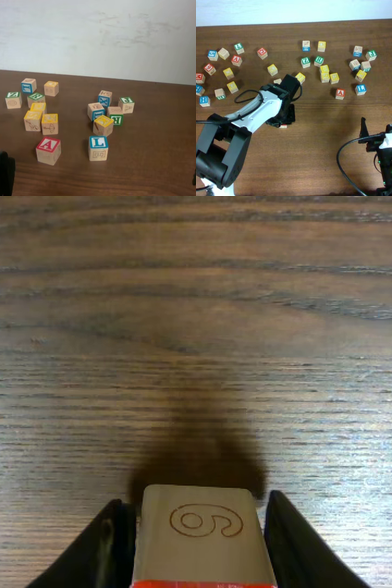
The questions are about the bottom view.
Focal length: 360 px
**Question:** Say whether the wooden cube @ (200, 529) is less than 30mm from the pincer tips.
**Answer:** Yes

